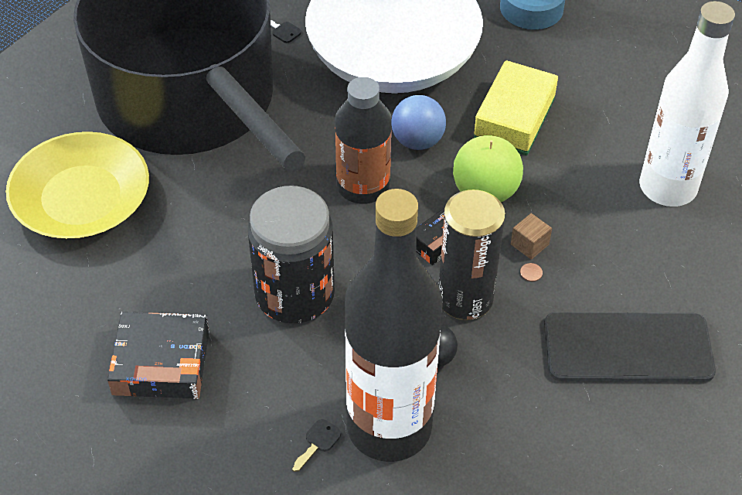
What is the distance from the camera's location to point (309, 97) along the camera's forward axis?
139.3 centimetres

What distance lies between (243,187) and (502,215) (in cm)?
31.4

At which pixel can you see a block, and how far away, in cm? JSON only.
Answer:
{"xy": [531, 236], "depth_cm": 123.9}

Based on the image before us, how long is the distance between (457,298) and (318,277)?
130 millimetres

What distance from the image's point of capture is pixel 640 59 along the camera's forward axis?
1.433m

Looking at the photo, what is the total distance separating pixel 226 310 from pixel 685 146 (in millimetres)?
467

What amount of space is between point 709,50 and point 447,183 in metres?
0.300

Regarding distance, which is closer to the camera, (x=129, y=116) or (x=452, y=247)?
(x=452, y=247)

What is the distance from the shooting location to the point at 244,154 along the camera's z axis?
4.397 ft

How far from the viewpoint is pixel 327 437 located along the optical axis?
1.127 meters

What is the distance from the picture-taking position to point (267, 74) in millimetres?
1346

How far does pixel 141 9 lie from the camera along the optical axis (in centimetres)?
141.5

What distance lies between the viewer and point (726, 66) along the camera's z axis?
142.7 centimetres

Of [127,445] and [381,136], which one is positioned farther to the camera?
[381,136]

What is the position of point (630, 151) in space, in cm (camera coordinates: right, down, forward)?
(27.3, -10.1, 134.6)

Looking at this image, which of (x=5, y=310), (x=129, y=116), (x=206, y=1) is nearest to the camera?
(x=5, y=310)

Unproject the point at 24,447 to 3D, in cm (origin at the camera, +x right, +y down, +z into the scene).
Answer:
(-30.4, 17.5, 112.3)

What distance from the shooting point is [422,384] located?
1035mm

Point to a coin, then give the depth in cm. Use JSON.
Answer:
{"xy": [531, 272], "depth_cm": 124.3}
